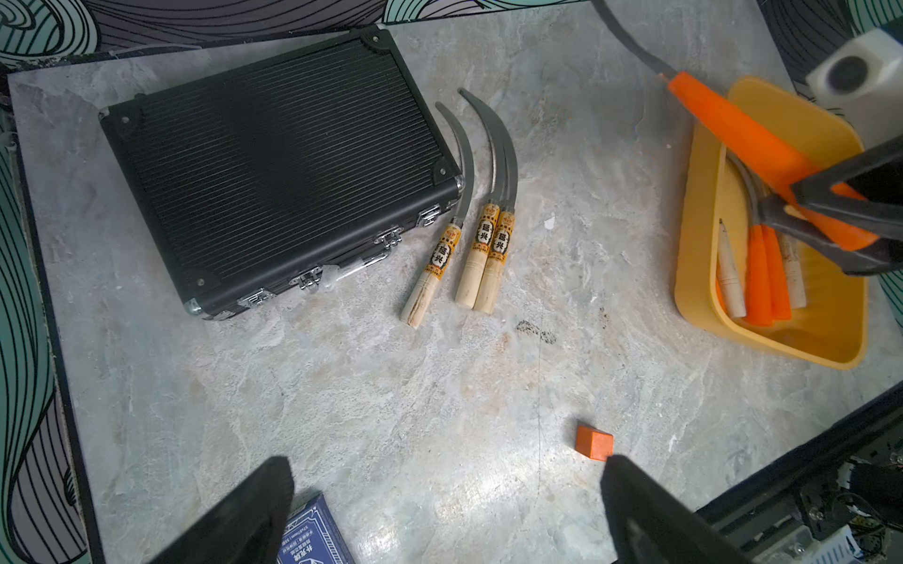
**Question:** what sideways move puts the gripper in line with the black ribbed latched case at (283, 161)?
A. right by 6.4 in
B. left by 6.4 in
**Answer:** B.

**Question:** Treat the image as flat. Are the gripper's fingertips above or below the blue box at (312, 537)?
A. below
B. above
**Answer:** B.

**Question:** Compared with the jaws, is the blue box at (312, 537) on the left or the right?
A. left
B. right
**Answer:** A.

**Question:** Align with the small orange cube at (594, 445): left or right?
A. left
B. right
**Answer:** B.

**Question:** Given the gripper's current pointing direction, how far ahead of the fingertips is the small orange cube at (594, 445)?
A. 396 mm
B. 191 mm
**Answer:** B.

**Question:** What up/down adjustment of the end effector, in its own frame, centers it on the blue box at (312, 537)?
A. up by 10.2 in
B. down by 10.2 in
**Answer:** B.

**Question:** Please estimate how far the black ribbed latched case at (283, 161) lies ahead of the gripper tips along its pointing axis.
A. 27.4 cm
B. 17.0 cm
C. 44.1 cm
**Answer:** A.

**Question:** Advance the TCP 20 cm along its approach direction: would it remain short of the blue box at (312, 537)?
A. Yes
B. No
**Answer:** B.

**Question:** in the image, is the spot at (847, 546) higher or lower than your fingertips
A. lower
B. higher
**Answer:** A.

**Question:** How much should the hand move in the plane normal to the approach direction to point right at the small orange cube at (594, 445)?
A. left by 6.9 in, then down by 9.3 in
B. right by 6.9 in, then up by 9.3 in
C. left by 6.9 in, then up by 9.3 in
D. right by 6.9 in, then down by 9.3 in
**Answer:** D.

